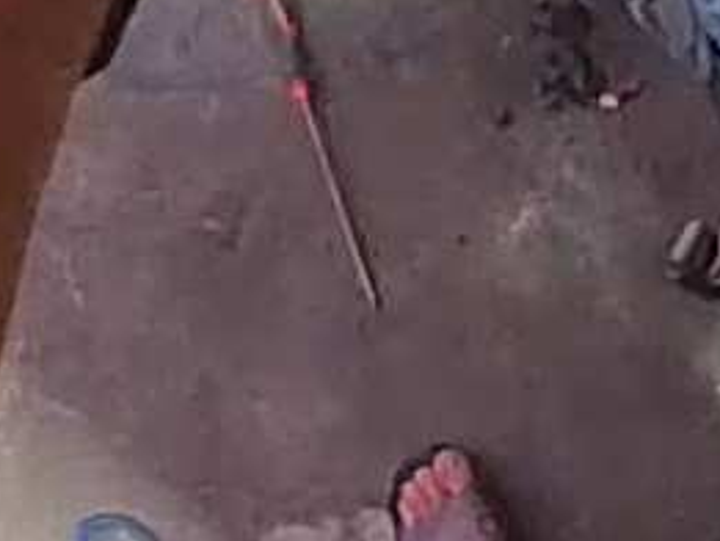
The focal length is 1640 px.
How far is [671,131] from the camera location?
1342 millimetres

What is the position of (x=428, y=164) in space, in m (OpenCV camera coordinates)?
(0.058, -0.090, 1.395)

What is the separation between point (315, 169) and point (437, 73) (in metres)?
0.131

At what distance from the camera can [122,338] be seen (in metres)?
1.433

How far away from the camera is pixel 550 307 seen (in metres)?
1.377

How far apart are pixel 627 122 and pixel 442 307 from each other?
21.8cm

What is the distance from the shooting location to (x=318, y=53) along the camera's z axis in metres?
1.395

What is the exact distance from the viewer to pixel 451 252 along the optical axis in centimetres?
139.3

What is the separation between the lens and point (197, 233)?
4.635ft

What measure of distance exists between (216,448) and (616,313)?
1.185 ft

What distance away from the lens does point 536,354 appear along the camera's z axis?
1.381 metres

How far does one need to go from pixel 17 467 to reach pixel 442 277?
414 millimetres

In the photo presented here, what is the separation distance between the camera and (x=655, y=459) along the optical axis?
53.45 inches

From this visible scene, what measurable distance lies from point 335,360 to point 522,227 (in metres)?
0.195

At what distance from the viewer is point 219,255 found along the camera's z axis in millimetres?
1408

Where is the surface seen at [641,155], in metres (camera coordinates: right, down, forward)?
(0.231, -0.094, 1.351)

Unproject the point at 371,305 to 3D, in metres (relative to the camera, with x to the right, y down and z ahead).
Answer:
(0.009, 0.029, 1.395)

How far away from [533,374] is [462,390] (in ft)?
0.205
